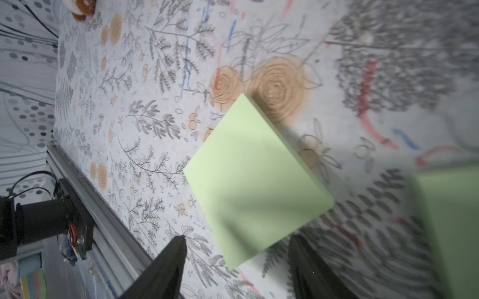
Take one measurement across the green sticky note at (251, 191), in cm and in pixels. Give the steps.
Actual size ≈ 7.4 cm
Edges: (210, 133), (284, 237)
Size in the image = sqrt((284 - 210)^2 + (237 - 133)^2) = 128 px
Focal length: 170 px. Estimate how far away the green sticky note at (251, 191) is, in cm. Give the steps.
Depth = focal length * actual size / size in the image = 170 * 7.4 / 128 = 9.8 cm
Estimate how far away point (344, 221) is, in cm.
8.5
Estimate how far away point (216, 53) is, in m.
0.131
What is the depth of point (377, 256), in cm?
7.7
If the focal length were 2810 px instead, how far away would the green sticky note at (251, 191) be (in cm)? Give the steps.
Depth = focal length * actual size / size in the image = 2810 * 7.4 / 128 = 162.5 cm
